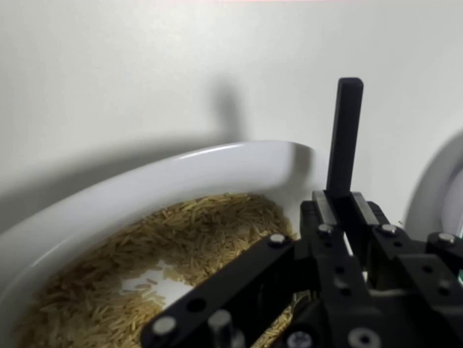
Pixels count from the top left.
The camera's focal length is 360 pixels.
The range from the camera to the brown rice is 0.188 m.
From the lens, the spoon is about 0.156 m away.
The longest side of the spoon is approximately 0.053 m.
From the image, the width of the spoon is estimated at 0.011 m.
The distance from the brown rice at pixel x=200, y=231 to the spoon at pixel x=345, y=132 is 0.091 m.
